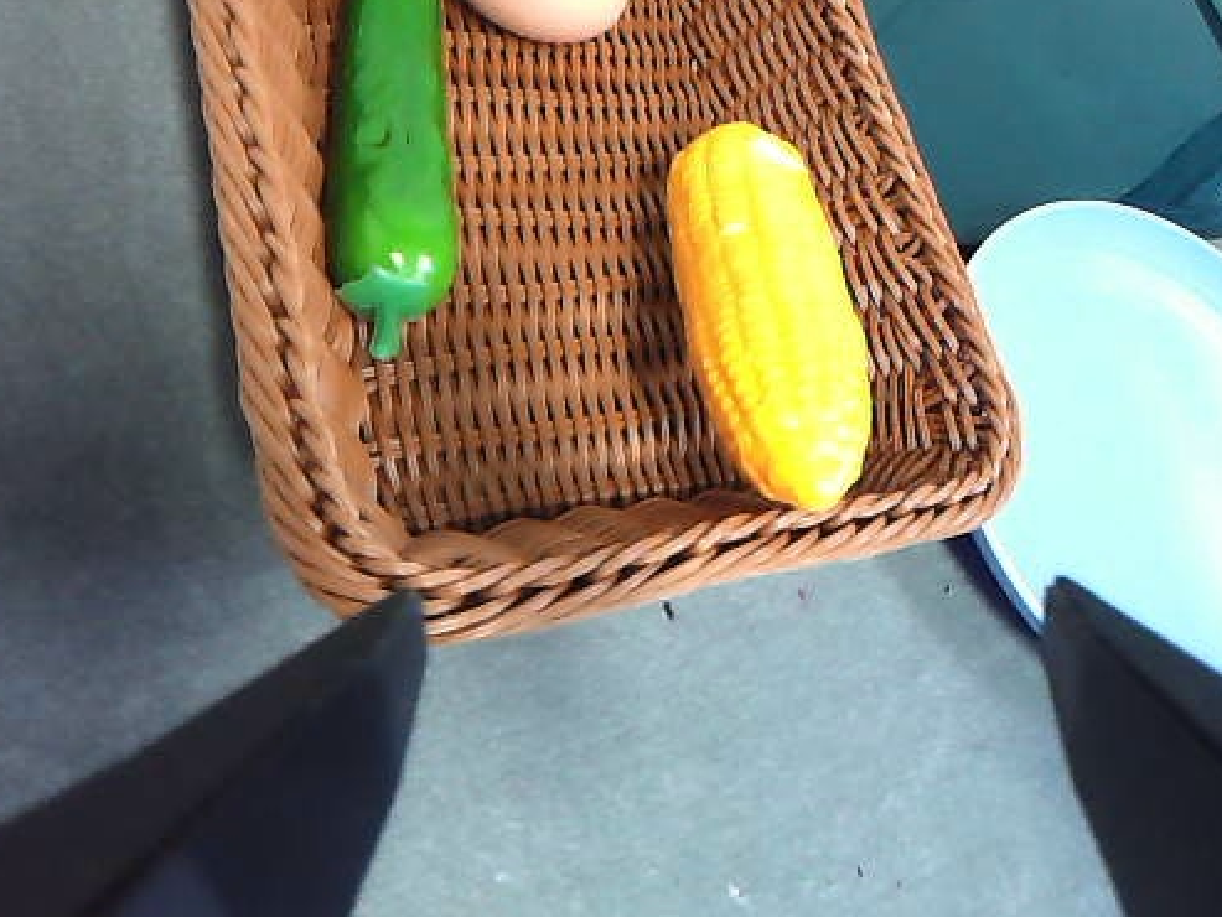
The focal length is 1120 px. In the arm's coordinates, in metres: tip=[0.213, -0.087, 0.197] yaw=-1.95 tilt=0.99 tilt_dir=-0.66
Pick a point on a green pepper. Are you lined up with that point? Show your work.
Green pepper: pixel (390, 174)
Where the gripper would land, going straight down: (439, 860)
Offset right in the image ≈ -0.044 m
Offset up in the image ≈ 0.149 m
Image right, in the arm's axes = (cos(yaw), sin(yaw)) = (cos(-1.95), sin(-1.95)) = (-0.370, -0.929)
Image up, in the arm's axes = (-sin(yaw), cos(yaw)) = (0.929, -0.370)
Move = offset right · image right + offset up · image up = -0.044 · (-0.370, -0.929) + 0.149 · (0.929, -0.370) = (0.155, -0.014) m
Target = tip + move = (0.213, -0.087) + (0.155, -0.014) = (0.368, -0.101) m
Distance to move = √(0.155² + (-0.014)²) = 0.156 m
Lined up (within 0.02 m)? 0.156 ≥ 0.02, so no
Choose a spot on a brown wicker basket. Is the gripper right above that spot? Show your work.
Brown wicker basket: pixel (524, 472)
Where the gripper would land, going straight down: (439, 860)
Offset right in the image ≈ 0.006 m
Offset up in the image ≈ 0.093 m
Image right, in the arm's axes = (cos(yaw), sin(yaw)) = (cos(-1.95), sin(-1.95)) = (-0.370, -0.929)
Image up, in the arm's axes = (-sin(yaw), cos(yaw)) = (0.929, -0.370)
Move = offset right · image right + offset up · image up = 0.006 · (-0.370, -0.929) + 0.093 · (0.929, -0.370) = (0.084, -0.040) m
Target = tip + move = (0.213, -0.087) + (0.084, -0.040) = (0.297, -0.127) m
Distance to move = √(0.084² + (-0.040)²) = 0.093 m
Lined up (within 0.02 m)? 0.093 ≥ 0.02, so no
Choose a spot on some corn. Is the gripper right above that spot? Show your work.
Corn: pixel (777, 340)
Where the gripper would land, going straight down: (439, 860)
Offset right in the image ≈ 0.052 m
Offset up in the image ≈ 0.108 m
Image right, in the arm's axes = (cos(yaw), sin(yaw)) = (cos(-1.95), sin(-1.95)) = (-0.370, -0.929)
Image up, in the arm's axes = (-sin(yaw), cos(yaw)) = (0.929, -0.370)
Move = offset right · image right + offset up · image up = 0.052 · (-0.370, -0.929) + 0.108 · (0.929, -0.370) = (0.081, -0.088) m
Target = tip + move = (0.213, -0.087) + (0.081, -0.088) = (0.294, -0.175) m
Distance to move = √(0.081² + (-0.088)²) = 0.120 m
Lined up (within 0.02 m)? 0.120 ≥ 0.02, so no
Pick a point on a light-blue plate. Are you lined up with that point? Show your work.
Light-blue plate: pixel (1200, 479)
Where the gripper would land, going straight down: (439, 860)
Offset right in the image ≈ 0.266 m
Offset up in the image ≈ 0.147 m
Image right, in the arm's axes = (cos(yaw), sin(yaw)) = (cos(-1.95), sin(-1.95)) = (-0.370, -0.929)
Image up, in the arm's axes = (-sin(yaw), cos(yaw)) = (0.929, -0.370)
Move = offset right · image right + offset up · image up = 0.266 · (-0.370, -0.929) + 0.147 · (0.929, -0.370) = (0.038, -0.302) m
Target = tip + move = (0.213, -0.087) + (0.038, -0.302) = (0.251, -0.389) m
Distance to move = √(0.038² + (-0.302)²) = 0.304 m
Lined up (within 0.02 m)? 0.304 ≥ 0.02, so no
